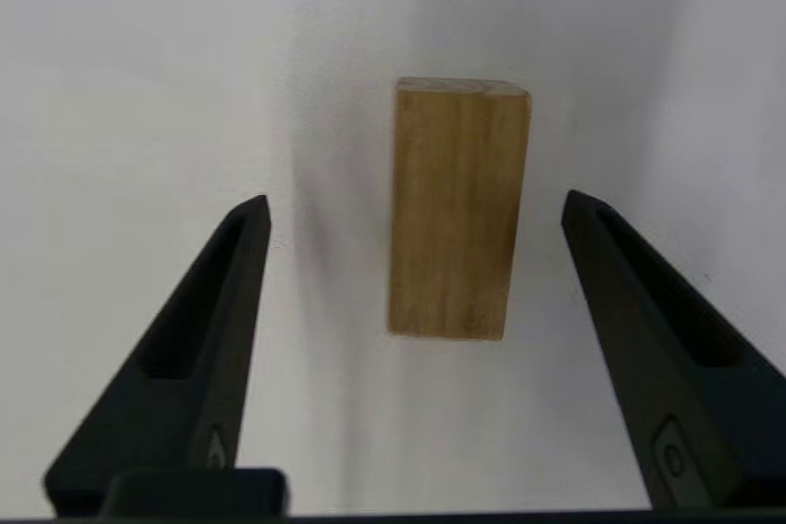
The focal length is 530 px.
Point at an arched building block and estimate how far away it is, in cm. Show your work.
Position in the image: (458, 212)
Edges: (392, 206), (518, 212)
Size in pixels = √((518 - 392)² + (212 - 206)²) = 126 px
Physical size ≈ 2.8 cm
Depth = focal length · physical size / size in pixels = 530 · 2.8 / 126 = 11.8 cm
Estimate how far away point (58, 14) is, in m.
0.133
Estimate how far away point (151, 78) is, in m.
0.138
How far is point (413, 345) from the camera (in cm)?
16.3
